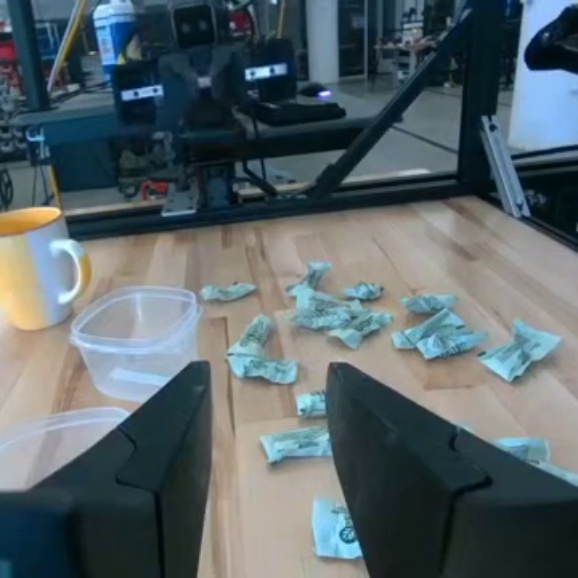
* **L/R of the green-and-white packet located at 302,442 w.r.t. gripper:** right
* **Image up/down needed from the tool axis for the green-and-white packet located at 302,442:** down
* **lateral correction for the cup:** left
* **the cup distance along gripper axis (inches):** 10.1
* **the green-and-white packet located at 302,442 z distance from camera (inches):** 10.4
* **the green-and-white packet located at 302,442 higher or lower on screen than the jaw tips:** lower
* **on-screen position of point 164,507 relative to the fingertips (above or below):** below
